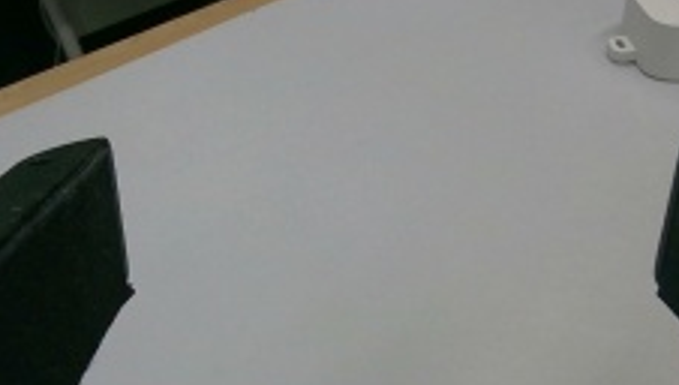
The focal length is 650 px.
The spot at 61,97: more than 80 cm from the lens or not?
Nope
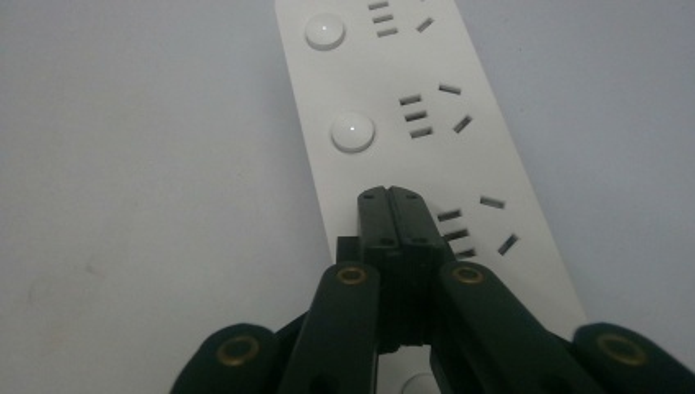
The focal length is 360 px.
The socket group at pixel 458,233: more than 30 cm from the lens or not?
Nope
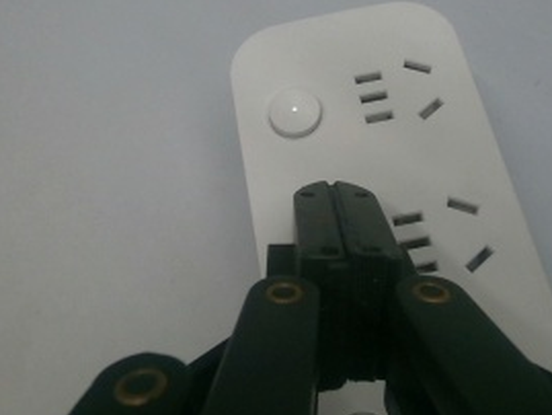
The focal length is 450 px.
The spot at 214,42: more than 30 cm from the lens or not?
Nope
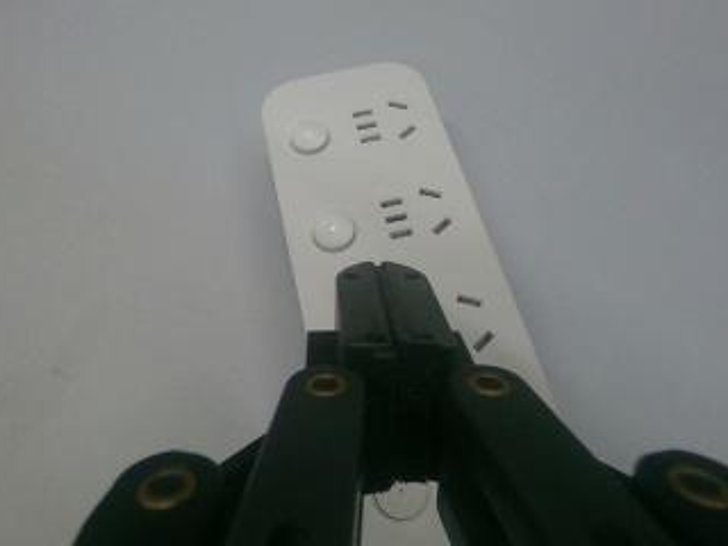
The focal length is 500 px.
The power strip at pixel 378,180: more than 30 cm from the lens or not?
Nope
